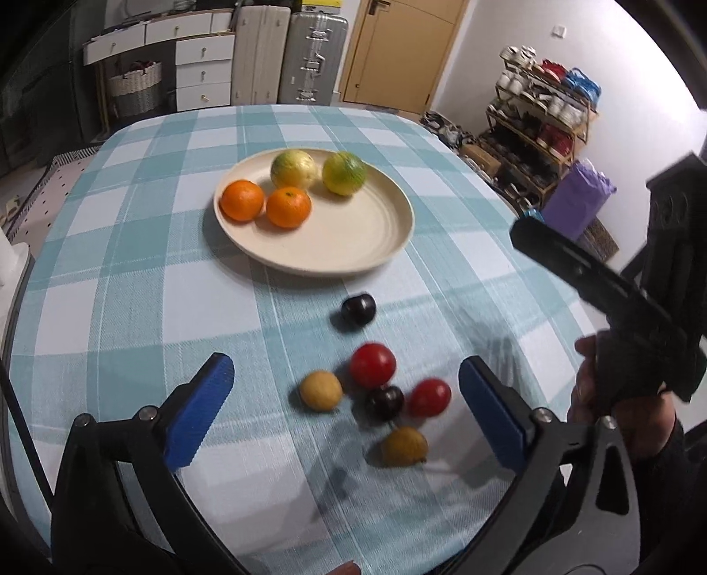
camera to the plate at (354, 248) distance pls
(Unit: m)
About 0.252 meters.
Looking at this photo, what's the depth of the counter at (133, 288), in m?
About 0.176 meters.
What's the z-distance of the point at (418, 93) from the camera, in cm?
That's 204.6 centimeters.
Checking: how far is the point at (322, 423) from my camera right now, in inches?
The camera is 6.1 inches from the point at (322, 423).
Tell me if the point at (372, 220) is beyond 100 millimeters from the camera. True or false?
true
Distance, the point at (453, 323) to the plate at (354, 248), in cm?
approx 11.4 centimeters
